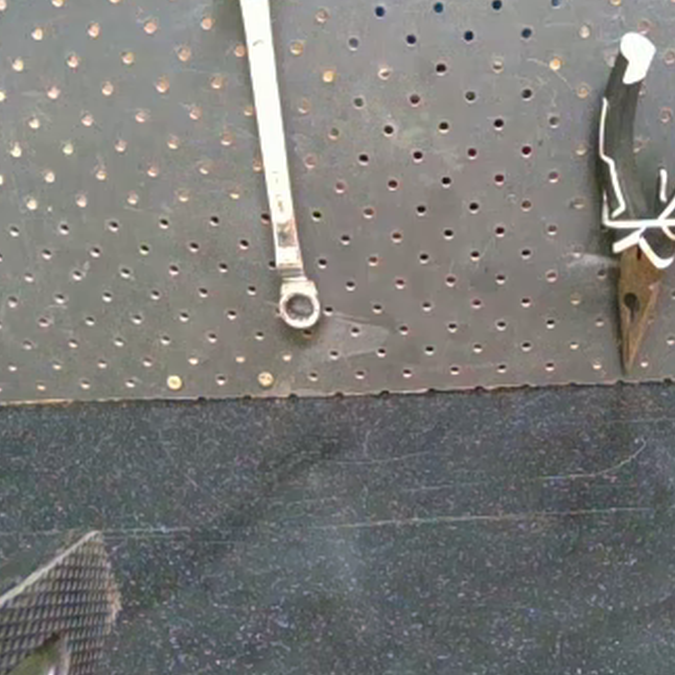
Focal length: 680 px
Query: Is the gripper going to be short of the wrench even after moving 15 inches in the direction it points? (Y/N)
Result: N
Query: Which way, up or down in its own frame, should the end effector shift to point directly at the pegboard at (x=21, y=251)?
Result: down
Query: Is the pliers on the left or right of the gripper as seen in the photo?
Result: right
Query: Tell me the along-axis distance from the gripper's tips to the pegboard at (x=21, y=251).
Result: approximately 9.6 inches
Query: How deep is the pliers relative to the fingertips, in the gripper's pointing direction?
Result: approximately 9.9 inches
